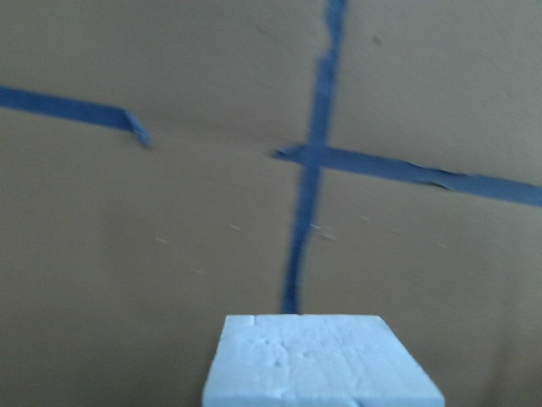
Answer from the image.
<question>In the actual world, the point at <469, 28> is how far from the point at <403, 118>? (in millimeters)</question>
<answer>I get 52 mm.</answer>
<question>the point at <253, 338> further from lens than the point at <494, 336>
Answer yes or no.</question>
<answer>no</answer>
<question>Say the depth of the point at <207, 326>. (in millimeters)</question>
<answer>Looks like 187 mm.</answer>
<question>Checking: how far is the point at <305, 209> from the point at <207, 326>? (in millimeters)</question>
<answer>Approximately 73 mm.</answer>
<question>Quick one: depth of the point at <305, 209>? (in millimeters)</question>
<answer>Maybe 185 mm.</answer>
<question>Estimate the distance from the camera to the point at <469, 28>. (in millimeters)</question>
<answer>Approximately 184 mm.</answer>
<question>For this image, is the point at <403, 118> less than 80 mm away from the camera? Answer yes or no.</question>
<answer>no</answer>
